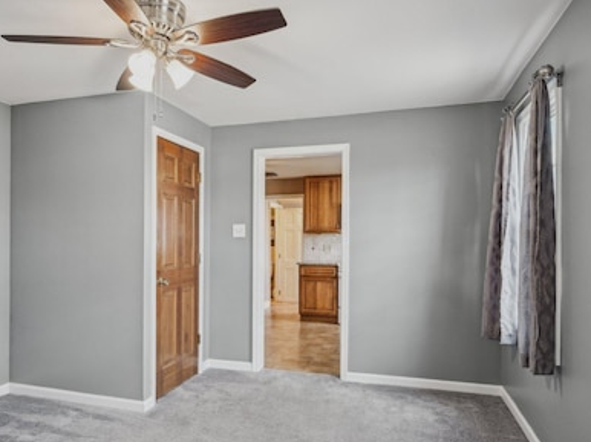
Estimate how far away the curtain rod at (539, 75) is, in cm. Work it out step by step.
Endpoints: (503, 109), (564, 71)
Real size ≈ 36.3 cm
Size in pixels = √((564 − 503)² + (109 − 71)²) = 72 px
Focal length ≈ 420 px
Depth = focal length × real size ÷ size in pixels = 420 × 36.3 ÷ 72 = 211.7 cm
